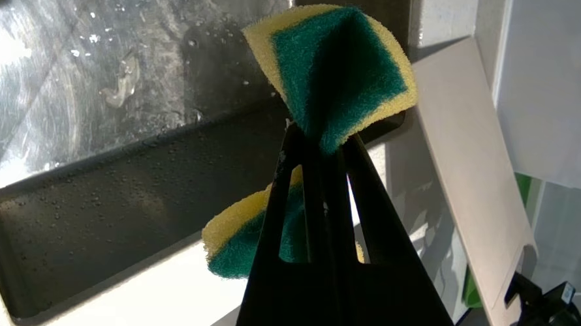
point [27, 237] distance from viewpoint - 38.7 cm.
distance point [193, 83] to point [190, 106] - 3.1 cm.
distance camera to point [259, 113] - 63.3 cm.
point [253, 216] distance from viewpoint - 13.4 cm.
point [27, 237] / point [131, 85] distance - 21.1 cm.
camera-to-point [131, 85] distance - 51.2 cm.
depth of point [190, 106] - 57.5 cm.
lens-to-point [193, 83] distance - 57.1 cm.
